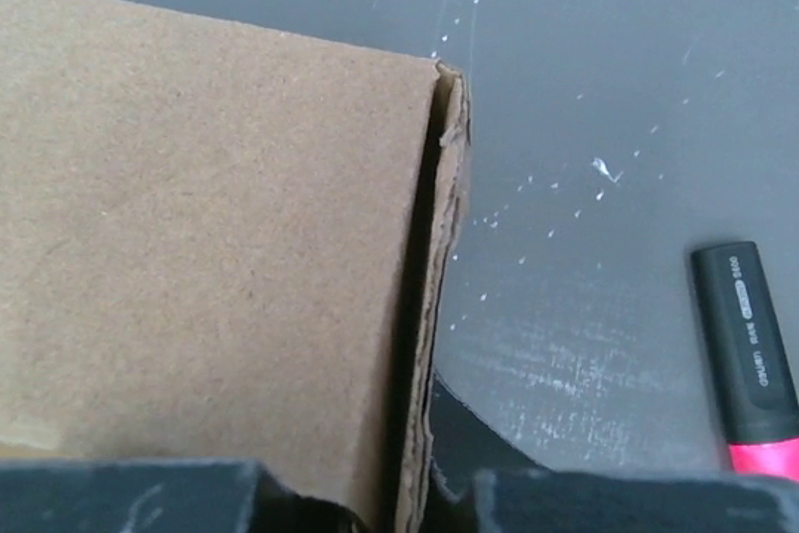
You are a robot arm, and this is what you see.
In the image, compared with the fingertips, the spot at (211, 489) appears lower.
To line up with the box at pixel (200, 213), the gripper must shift left.
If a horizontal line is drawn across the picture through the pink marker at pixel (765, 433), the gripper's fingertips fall above it.
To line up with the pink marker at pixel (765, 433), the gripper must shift right.
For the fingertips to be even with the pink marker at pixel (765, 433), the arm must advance 7 mm.
